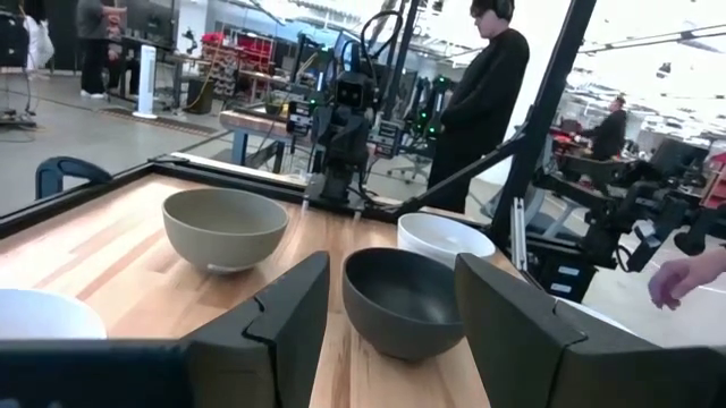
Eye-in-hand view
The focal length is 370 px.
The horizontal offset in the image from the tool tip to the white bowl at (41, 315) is 9.2 in to the left.
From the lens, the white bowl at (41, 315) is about 9.8 in away.
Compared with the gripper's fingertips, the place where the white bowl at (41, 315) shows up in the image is lower.
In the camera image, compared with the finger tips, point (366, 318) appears lower.
